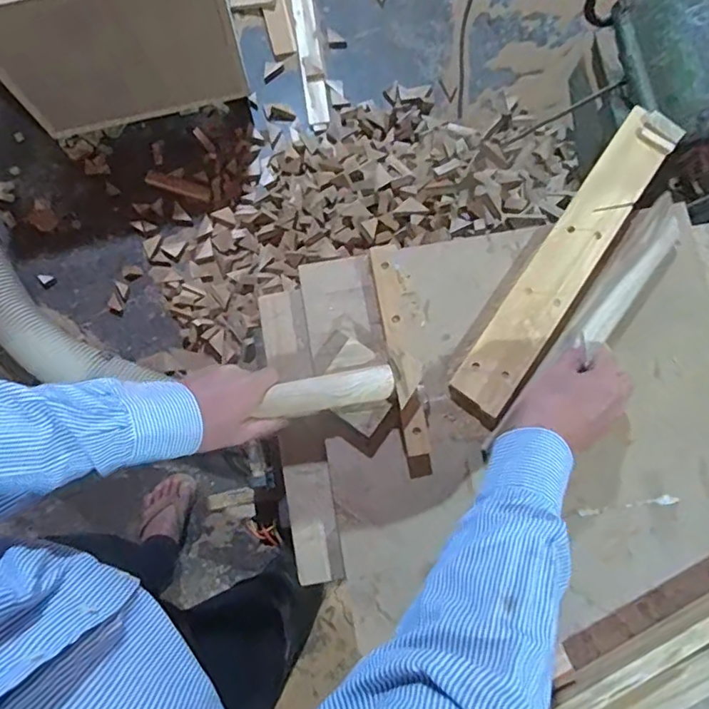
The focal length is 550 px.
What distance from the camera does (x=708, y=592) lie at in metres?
0.597

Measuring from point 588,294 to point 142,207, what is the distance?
1.336 meters

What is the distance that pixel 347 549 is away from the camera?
1.988 ft

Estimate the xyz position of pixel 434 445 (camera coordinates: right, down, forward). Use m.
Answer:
(0.090, 0.103, 0.624)

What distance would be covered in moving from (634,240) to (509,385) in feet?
0.778

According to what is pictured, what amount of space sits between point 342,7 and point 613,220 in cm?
145.8

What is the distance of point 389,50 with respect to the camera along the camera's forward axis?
170.0 cm

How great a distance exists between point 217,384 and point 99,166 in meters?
1.307

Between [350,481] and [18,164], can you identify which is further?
[18,164]

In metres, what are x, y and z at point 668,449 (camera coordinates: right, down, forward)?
(0.355, 0.108, 0.624)

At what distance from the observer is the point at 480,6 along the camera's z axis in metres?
1.751

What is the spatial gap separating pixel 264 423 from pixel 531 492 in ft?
0.921

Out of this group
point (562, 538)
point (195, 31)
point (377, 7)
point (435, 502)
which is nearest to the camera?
point (562, 538)

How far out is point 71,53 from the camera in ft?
4.203

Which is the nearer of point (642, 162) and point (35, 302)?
point (642, 162)

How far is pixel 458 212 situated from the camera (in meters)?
1.156

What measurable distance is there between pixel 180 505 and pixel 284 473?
0.898m

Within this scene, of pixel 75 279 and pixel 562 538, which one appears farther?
pixel 75 279

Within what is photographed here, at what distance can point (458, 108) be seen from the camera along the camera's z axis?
1.661 metres

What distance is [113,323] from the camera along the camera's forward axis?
151.3cm

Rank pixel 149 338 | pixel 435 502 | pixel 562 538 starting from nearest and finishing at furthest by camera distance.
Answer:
pixel 562 538, pixel 435 502, pixel 149 338

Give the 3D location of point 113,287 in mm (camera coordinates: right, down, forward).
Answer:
(-670, -186, 1535)

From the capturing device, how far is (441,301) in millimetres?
655
